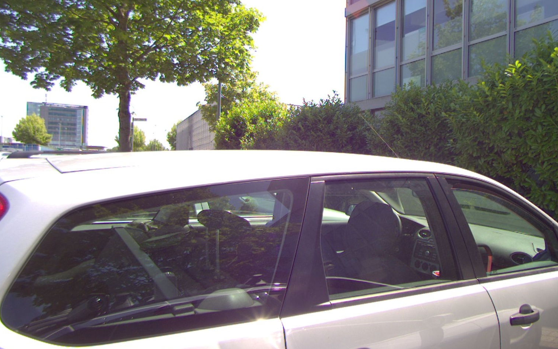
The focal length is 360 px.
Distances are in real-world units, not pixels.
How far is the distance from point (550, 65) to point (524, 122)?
74cm

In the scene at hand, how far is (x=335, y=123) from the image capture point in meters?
8.97

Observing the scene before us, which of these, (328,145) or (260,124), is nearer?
(328,145)

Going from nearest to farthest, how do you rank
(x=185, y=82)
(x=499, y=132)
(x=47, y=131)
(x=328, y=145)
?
(x=499, y=132), (x=328, y=145), (x=185, y=82), (x=47, y=131)

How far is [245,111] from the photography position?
13043 millimetres

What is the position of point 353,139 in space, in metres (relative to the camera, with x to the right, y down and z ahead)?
(1.83, -0.82, 8.87)

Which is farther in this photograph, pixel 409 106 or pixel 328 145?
pixel 328 145

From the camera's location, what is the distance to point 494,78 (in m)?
5.22

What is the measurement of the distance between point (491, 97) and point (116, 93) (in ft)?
26.7

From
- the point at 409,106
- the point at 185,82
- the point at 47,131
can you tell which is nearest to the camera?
the point at 409,106

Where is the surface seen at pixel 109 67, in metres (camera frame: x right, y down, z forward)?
(-4.16, -2.53, 9.05)

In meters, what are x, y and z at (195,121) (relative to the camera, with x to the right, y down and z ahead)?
(-12.75, -7.88, 56.08)

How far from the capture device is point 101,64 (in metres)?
8.63

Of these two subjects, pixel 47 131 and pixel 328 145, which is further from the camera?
pixel 47 131

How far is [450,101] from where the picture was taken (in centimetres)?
574

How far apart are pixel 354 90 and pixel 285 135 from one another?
529 centimetres

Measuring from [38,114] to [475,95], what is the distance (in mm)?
88758

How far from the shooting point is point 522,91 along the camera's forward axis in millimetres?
4687

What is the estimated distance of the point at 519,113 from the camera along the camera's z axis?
188 inches

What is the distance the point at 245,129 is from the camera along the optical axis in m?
12.2

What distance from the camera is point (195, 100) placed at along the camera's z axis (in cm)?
1975

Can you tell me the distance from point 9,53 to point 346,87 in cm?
1043

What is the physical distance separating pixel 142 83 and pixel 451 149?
7555 millimetres
